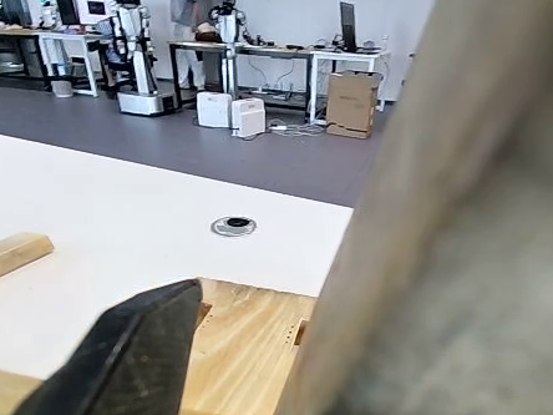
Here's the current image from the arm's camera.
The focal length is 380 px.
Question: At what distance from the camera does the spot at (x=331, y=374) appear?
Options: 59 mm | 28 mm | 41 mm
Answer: 59 mm

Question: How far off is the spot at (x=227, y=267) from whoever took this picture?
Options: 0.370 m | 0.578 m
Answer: 0.370 m

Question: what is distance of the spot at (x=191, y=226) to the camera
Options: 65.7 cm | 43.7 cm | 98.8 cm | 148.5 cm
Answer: 43.7 cm

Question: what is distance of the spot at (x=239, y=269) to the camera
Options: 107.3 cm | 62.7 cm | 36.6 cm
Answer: 36.6 cm

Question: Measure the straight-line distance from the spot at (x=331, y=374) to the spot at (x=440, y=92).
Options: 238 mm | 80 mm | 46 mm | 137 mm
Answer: 46 mm

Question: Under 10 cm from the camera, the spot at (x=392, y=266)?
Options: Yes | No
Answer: Yes

